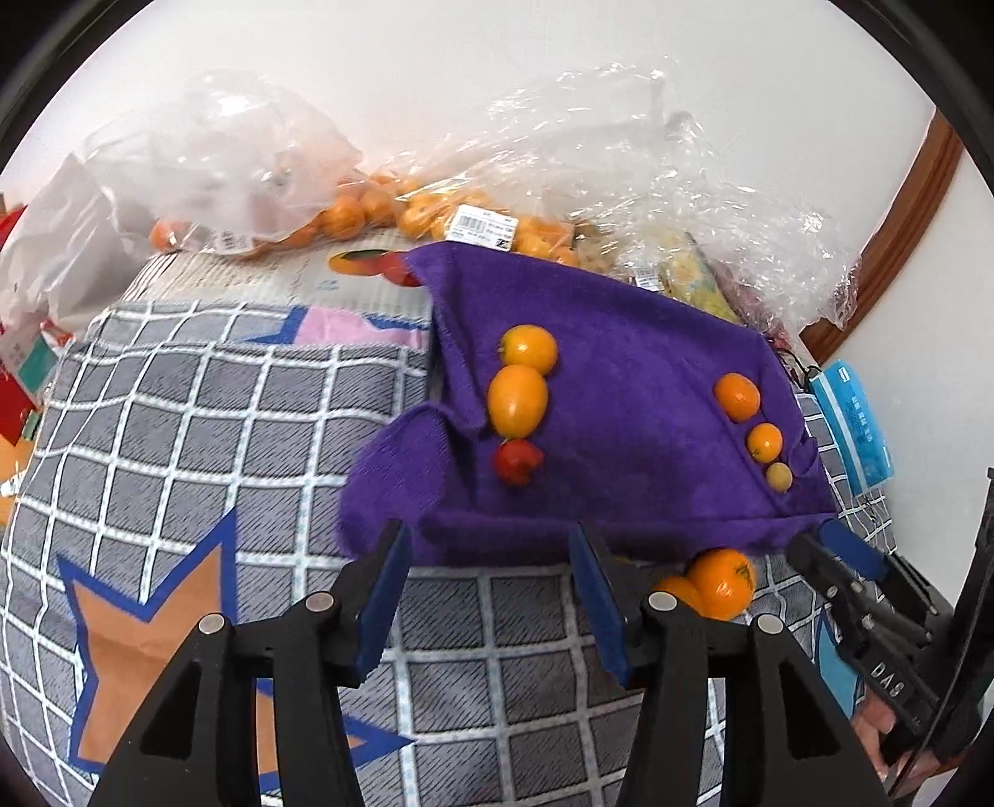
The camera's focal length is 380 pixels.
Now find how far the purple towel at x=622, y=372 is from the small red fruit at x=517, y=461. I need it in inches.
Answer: 5.2 in
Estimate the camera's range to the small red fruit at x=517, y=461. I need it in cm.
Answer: 18.1 cm
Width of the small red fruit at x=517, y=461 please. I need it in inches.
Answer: 0.8 in
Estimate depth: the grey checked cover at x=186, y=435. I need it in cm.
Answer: 15.9 cm
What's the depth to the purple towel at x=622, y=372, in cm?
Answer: 26.7 cm
